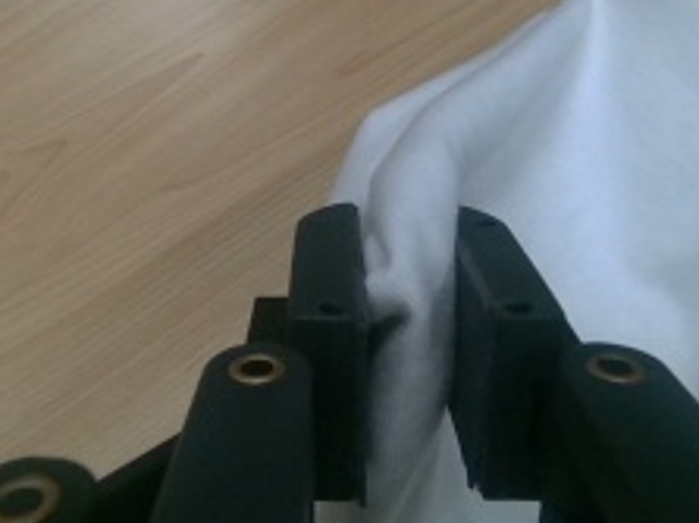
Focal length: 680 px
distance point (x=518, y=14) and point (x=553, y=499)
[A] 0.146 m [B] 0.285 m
B
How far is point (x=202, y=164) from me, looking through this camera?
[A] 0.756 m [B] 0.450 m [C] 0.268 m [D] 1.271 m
C
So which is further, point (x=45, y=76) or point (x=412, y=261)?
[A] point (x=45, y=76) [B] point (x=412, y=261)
A
